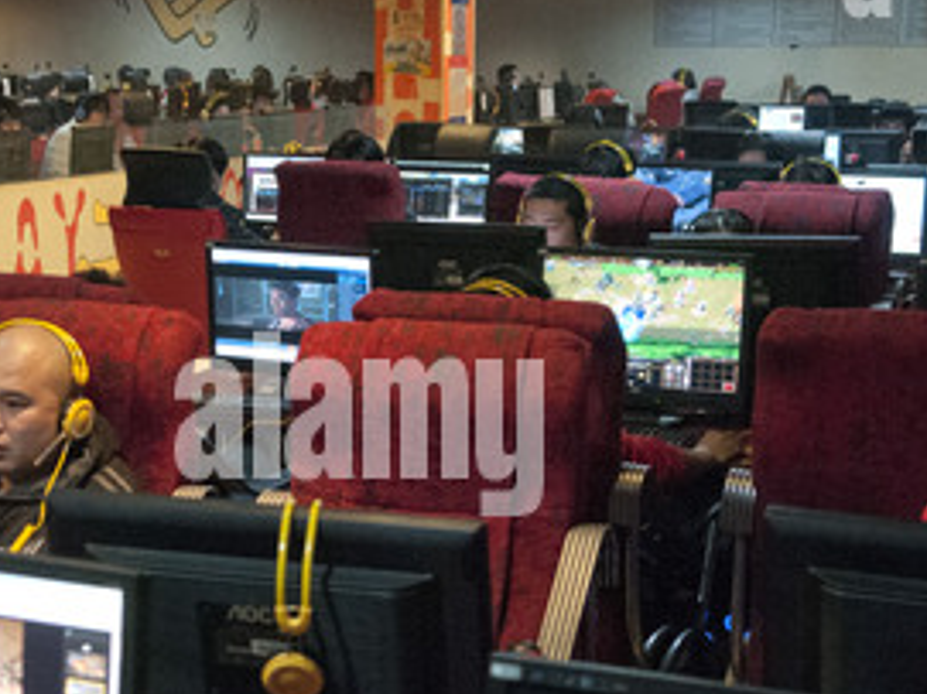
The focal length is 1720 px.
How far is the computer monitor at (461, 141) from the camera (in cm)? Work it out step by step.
Endpoints: (434, 140), (493, 142)
True span ≈ 32.0 cm
Span in pixels = √((493 − 434)² + (142 − 140)²) = 59 px
Distance = focal length × true span / span in pixels = 1720 × 32.0 / 59 = 932.9 cm
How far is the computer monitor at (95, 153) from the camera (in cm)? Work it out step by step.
Endpoints: (93, 126), (93, 174)
True span ≈ 29.1 cm
Span in pixels = 174 − 126 = 48 px
Distance = focal length × true span / span in pixels = 1720 × 29.1 / 48 = 1042.8 cm
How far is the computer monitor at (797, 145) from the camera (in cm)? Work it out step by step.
Endpoints: (762, 144), (825, 144)
True span ≈ 35.8 cm
Span in pixels = 825 − 762 = 63 px
Distance = focal length × true span / span in pixels = 1720 × 35.8 / 63 = 977.4 cm
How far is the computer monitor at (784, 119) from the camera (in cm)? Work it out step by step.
Endpoints: (755, 119), (805, 120)
True span ≈ 38.7 cm
Span in pixels = √((805 − 755)² + (120 − 119)²) = 50 px
Distance = focal length × true span / span in pixels = 1720 × 38.7 / 50 = 1331.3 cm
